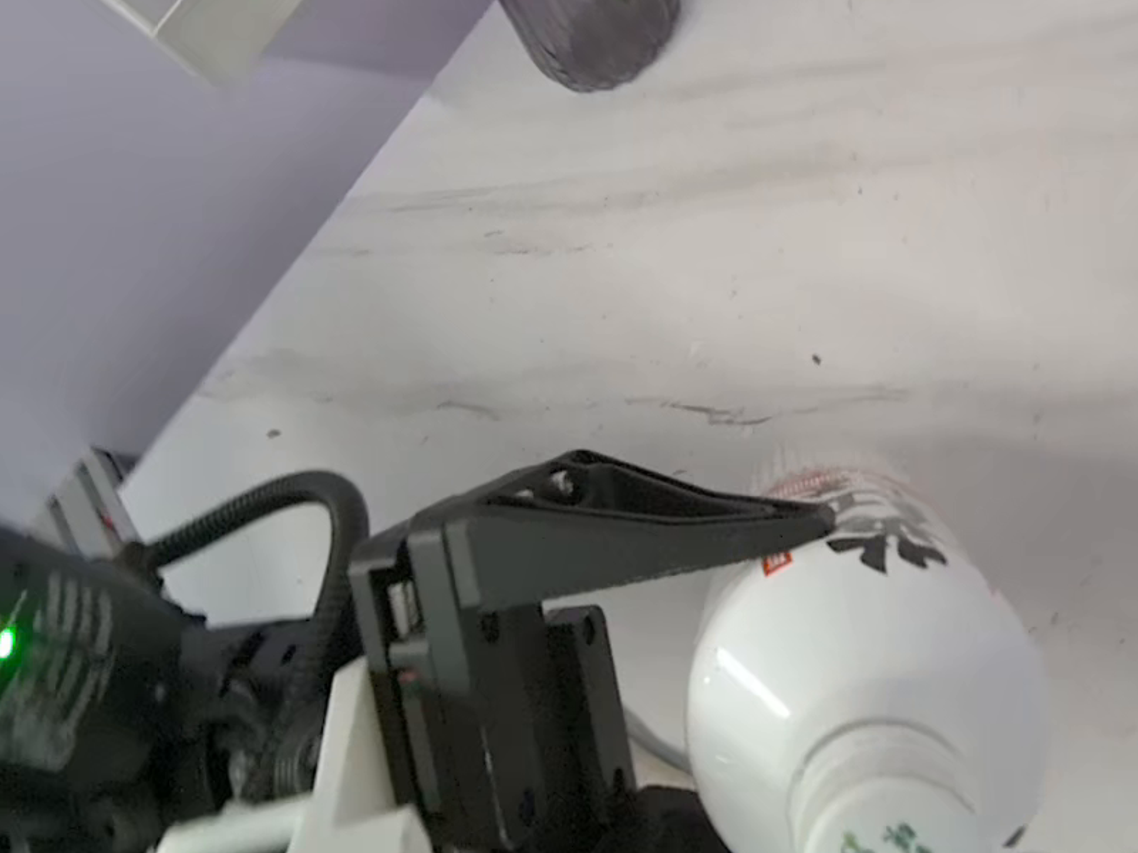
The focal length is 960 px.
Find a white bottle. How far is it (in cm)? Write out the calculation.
Position in the image: (869, 668)
Edge pixels: (697, 646), (1042, 785)
Apparent size = √((1042 − 697)² + (785 − 646)²) = 372 px
True size ≈ 7.1 cm
Distance = focal length × true size ÷ apparent size = 960 × 7.1 ÷ 372 = 18.3 cm
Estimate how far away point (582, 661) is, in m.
0.254
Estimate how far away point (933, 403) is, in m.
0.393
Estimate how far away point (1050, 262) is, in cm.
39.5
